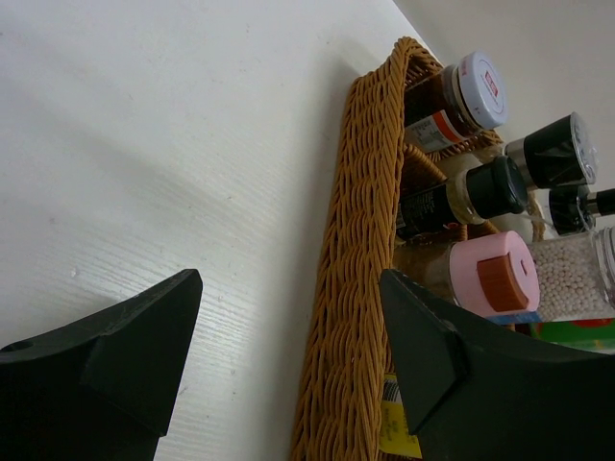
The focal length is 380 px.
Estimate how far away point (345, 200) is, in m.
0.273
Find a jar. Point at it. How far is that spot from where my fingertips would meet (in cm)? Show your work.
Where the fingertips would meet: at (288, 277), depth ≈ 14.9 cm
Jar: at (462, 101), depth ≈ 28.3 cm
Ahead = object depth − fingertip depth = 28.3 − 14.9 = 13.4 cm
Right of the fingertips ≈ 12.8 cm
Down from the fingertips ≈ -11.9 cm
Total distance = √(ahead² + right² + down²) = √(13.4² + 12.8² + (-11.9)²) = 22.0 cm
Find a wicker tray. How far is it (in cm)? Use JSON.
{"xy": [347, 364], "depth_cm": 20.6}
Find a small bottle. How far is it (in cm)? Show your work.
Pixel: (487, 191)
Edge pixels: (452, 178), (465, 223)
Apparent size = √((465 − 452)² + (223 − 178)²) = 47 px
Actual size ≈ 3.3 cm
Distance = focal length × actual size ÷ apparent size = 380 × 3.3 ÷ 47 = 26.7 cm
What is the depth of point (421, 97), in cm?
30.8
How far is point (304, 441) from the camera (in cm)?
21.0
